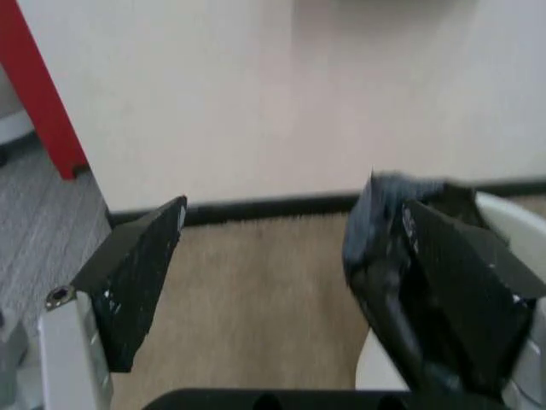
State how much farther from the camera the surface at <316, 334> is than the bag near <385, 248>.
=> 0.218 m.
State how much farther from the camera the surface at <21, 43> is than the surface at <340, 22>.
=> 0.076 m.
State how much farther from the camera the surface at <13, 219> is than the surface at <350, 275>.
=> 0.261 m.
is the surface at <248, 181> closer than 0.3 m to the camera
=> No.
